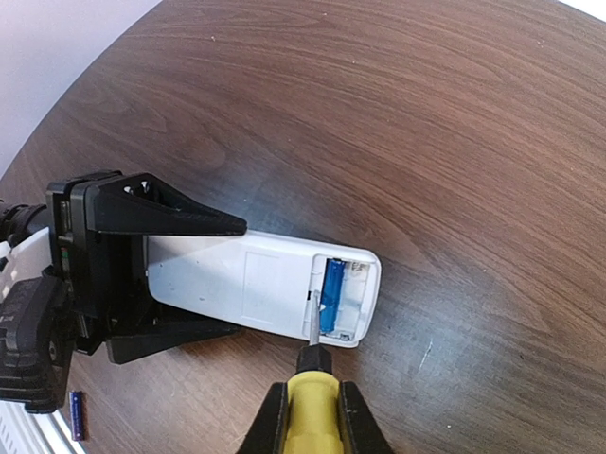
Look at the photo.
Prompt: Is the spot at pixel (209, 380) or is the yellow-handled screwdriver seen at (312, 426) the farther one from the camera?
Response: the spot at pixel (209, 380)

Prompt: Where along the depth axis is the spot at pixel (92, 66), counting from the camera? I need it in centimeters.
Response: ~42.9 centimeters

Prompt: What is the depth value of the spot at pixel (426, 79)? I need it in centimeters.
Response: ~24.2 centimeters

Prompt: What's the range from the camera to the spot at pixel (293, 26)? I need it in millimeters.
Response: ~316 millimeters

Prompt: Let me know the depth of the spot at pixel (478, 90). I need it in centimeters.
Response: ~22.7 centimeters

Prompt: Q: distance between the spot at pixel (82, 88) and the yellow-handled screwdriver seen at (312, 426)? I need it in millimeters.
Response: ~564 millimeters

